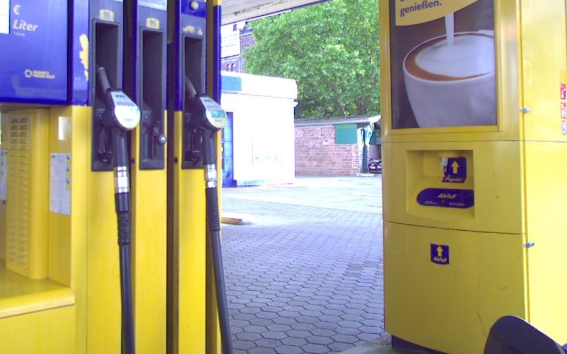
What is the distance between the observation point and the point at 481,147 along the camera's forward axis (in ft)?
11.7

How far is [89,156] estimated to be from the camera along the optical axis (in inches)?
814

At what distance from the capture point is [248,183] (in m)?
24.0

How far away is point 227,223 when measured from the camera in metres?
11.2

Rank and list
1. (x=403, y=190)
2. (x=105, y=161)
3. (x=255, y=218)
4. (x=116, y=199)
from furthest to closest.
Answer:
(x=105, y=161) > (x=116, y=199) > (x=255, y=218) > (x=403, y=190)

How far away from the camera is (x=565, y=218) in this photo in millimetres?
6079

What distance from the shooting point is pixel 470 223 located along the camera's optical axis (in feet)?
43.2

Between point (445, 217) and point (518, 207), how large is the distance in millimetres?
4487

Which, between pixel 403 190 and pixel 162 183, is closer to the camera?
pixel 403 190

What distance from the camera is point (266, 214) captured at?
43.2 ft

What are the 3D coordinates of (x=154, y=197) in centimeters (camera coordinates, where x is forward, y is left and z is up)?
(1035, 234, -38)

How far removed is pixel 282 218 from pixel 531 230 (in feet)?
15.6

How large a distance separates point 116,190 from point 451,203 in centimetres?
1062

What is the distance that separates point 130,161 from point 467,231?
465 inches

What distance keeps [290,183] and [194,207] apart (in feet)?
48.1

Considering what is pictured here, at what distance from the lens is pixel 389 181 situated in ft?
13.2

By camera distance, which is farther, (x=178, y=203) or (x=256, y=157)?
(x=256, y=157)

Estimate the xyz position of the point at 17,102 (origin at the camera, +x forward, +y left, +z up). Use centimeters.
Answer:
(140, 69, 18)

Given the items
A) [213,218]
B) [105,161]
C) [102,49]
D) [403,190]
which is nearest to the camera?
[102,49]

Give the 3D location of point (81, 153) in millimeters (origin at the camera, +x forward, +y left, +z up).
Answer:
(21074, 7635, 831)

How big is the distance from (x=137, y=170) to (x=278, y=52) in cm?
2188

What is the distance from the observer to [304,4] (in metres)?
13.0

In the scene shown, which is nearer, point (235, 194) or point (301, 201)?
point (301, 201)
